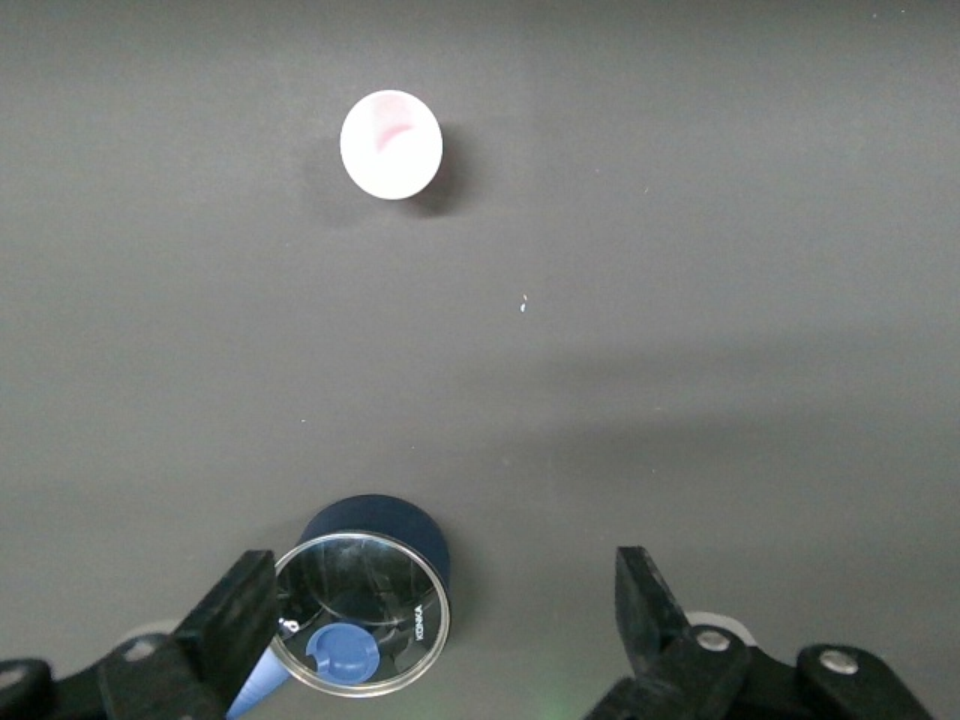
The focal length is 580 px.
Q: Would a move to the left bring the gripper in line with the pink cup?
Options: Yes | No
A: Yes
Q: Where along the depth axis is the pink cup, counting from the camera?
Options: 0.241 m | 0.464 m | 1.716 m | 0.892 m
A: 0.464 m
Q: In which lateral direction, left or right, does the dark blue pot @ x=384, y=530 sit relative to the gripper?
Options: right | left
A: left
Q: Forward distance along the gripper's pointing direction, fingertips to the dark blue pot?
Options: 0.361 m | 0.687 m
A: 0.361 m
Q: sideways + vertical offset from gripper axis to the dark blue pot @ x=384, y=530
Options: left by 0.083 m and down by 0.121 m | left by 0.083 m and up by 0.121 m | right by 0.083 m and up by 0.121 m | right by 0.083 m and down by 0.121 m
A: left by 0.083 m and down by 0.121 m
